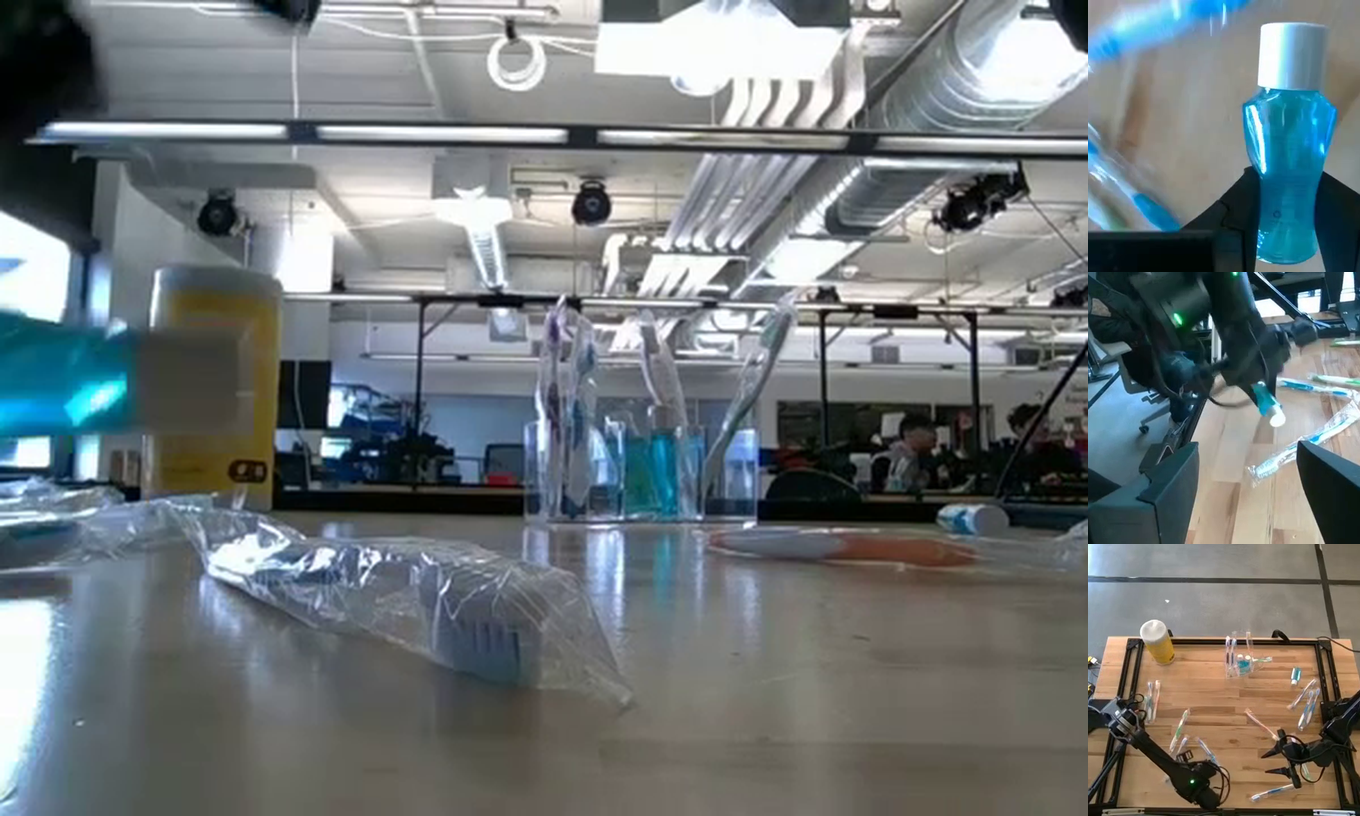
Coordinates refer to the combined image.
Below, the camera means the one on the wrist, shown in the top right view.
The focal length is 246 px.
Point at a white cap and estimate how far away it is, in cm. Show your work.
Pixel: (1293, 57)
Edges: (1290, 89), (1295, 22)
Size in pixels = √((1295 - 1290)² + (89 - 22)²) = 67 px
Physical size ≈ 2.0 cm
Depth = focal length · physical size / size in pixels = 246 · 2.0 / 67 = 7.3 cm
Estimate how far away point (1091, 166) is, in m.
0.178
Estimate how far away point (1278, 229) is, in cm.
9.1
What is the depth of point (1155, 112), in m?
0.155
